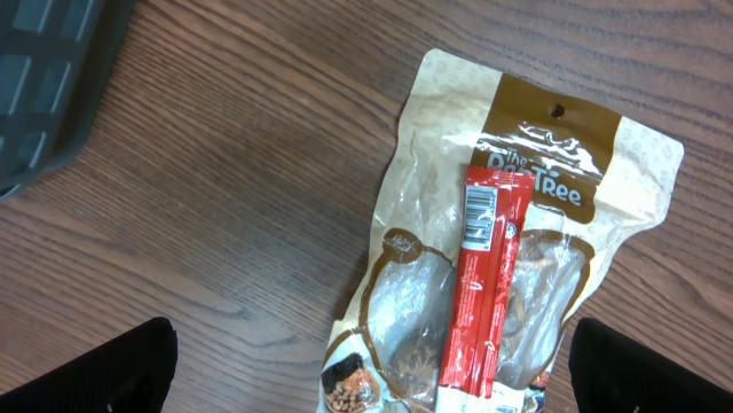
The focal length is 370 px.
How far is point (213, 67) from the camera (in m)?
0.21
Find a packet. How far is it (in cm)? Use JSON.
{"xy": [482, 119], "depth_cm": 19.7}
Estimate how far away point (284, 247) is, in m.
0.23
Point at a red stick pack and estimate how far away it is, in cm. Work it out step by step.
Position in the image: (497, 188)
Endpoints: (456, 289), (508, 296)
Size in the image = √((508 − 456)² + (296 − 289)²) = 52 px
Physical size ≈ 2.7 cm
Depth = focal length × physical size / size in the image = 370 × 2.7 / 52 = 19.2 cm
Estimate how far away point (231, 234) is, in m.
0.23
